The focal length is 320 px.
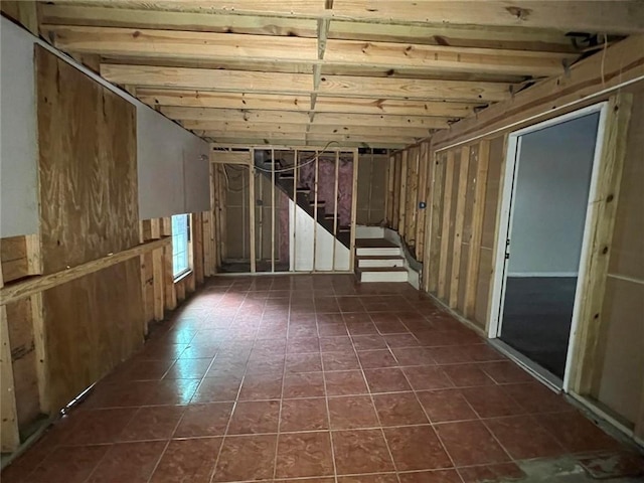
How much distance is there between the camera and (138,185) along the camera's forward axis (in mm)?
2928

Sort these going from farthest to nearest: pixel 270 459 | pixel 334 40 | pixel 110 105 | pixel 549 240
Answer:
pixel 549 240 > pixel 110 105 > pixel 334 40 > pixel 270 459

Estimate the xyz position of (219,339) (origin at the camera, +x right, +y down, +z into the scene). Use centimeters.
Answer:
(-103, 99, 320)

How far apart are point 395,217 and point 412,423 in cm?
502

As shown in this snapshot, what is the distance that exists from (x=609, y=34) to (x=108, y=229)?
144 inches

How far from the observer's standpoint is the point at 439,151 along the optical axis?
4.42 m

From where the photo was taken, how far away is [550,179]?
5602mm

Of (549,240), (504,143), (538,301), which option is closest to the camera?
(504,143)

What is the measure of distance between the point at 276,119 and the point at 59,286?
9.17 feet

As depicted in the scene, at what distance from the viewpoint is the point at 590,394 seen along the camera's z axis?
2195 mm

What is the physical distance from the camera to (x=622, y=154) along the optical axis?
1.99 meters

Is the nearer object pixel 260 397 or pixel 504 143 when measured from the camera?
pixel 260 397

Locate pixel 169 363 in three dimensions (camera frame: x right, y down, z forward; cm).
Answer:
(-130, 105, 271)

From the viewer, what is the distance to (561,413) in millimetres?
2125

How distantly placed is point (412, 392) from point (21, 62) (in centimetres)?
310

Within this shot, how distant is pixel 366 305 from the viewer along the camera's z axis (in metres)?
4.28

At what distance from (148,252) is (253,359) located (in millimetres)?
1500

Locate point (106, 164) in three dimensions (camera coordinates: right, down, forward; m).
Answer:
(-1.65, -0.59, 2.43)

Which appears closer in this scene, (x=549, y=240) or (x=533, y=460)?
(x=533, y=460)

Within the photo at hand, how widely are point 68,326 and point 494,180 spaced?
12.5ft

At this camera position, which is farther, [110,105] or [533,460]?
[110,105]

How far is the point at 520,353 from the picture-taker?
2916 millimetres

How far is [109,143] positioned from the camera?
8.07 ft
